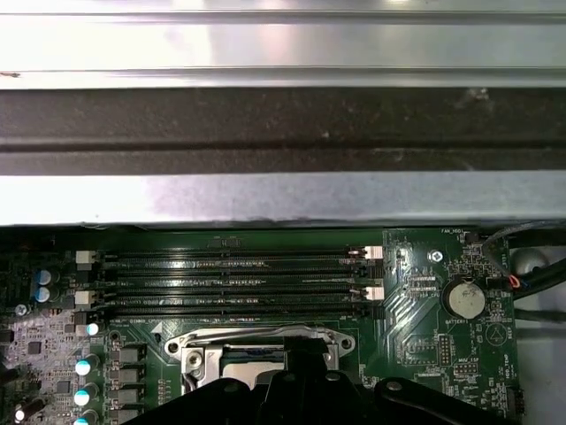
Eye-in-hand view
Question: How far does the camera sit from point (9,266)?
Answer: 0.191 m.

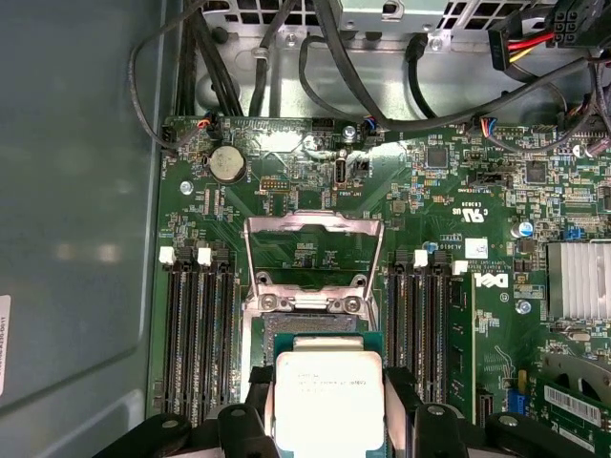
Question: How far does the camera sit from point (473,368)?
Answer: 0.178 m.

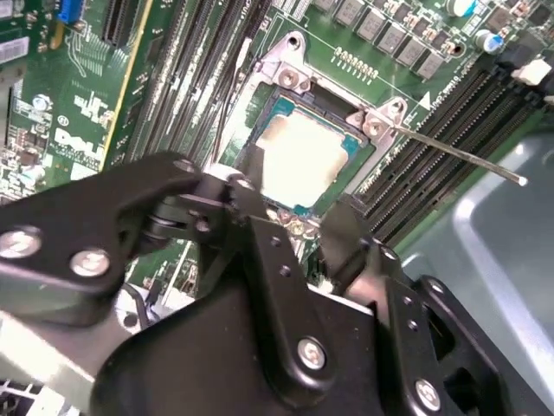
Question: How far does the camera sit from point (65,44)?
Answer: 0.149 m.

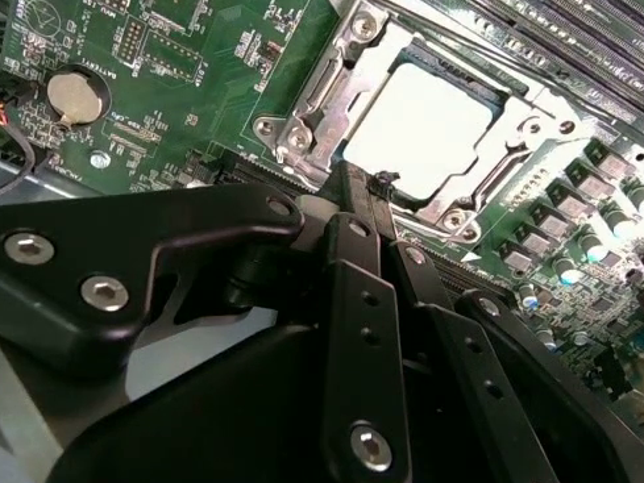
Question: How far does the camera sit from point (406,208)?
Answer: 0.205 m.

